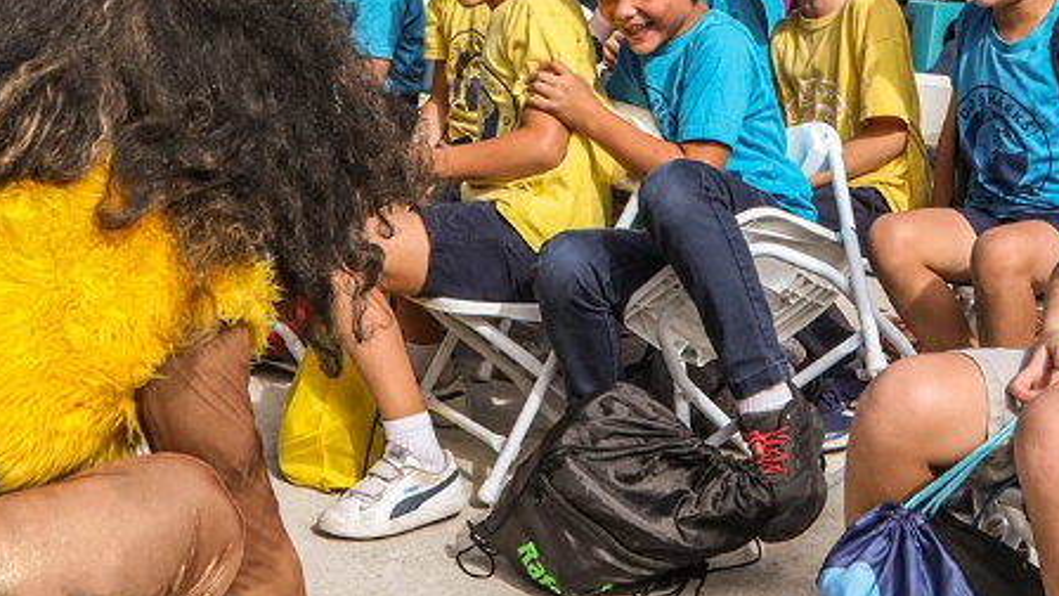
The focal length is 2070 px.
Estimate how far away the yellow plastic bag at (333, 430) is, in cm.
472.7
